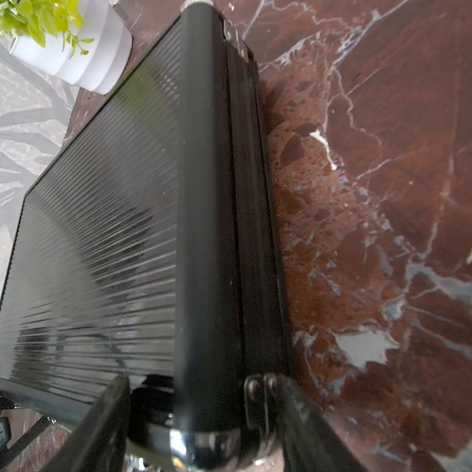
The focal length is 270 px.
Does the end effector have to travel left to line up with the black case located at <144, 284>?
yes
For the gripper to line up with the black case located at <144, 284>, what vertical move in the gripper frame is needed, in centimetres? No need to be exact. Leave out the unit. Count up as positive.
+2
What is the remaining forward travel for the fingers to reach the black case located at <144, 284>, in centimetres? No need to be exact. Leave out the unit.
3
